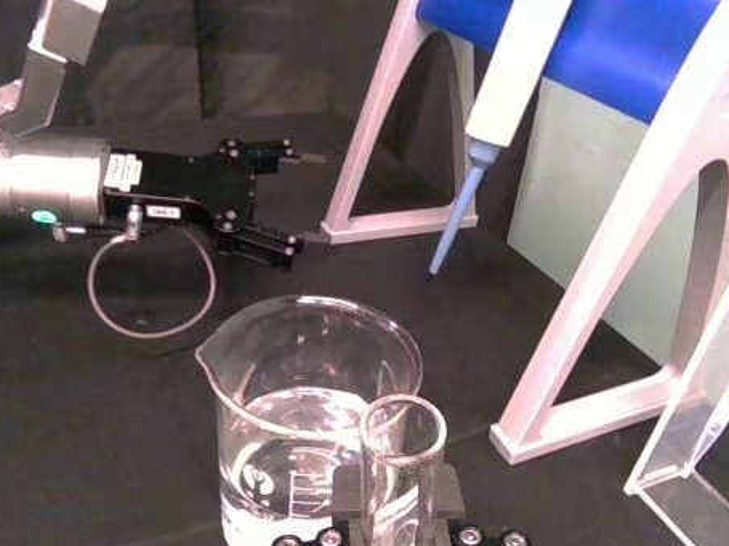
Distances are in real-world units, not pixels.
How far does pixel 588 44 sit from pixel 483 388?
0.773 ft

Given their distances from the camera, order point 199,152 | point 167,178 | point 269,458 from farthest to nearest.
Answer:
point 199,152, point 167,178, point 269,458

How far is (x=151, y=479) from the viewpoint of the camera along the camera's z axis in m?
0.349

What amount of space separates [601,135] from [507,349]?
47.4 centimetres

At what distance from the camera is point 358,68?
87.7 cm

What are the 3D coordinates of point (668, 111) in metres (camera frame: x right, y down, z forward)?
(0.143, -0.076, 0.301)

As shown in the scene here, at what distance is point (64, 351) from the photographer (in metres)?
0.429

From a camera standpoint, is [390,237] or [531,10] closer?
[531,10]

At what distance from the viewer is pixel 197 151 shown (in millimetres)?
753

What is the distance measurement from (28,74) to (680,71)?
0.325 meters

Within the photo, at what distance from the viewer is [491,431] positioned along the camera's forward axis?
0.403m

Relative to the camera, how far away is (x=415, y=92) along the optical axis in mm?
906

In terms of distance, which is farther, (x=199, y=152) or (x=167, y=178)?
(x=199, y=152)

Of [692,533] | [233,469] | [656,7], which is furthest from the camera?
[692,533]

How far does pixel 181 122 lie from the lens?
0.817 metres

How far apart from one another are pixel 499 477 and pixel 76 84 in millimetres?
666

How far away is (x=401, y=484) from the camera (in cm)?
13.3

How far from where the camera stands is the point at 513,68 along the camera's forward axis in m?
0.373

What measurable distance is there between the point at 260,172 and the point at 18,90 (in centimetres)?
16.7

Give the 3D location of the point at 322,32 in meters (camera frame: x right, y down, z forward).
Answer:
(-0.056, -0.318, 0.837)

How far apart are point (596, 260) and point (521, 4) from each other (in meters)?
0.151

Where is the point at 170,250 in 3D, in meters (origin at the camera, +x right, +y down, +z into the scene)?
(-0.169, -0.019, 0.546)

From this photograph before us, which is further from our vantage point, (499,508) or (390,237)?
(390,237)
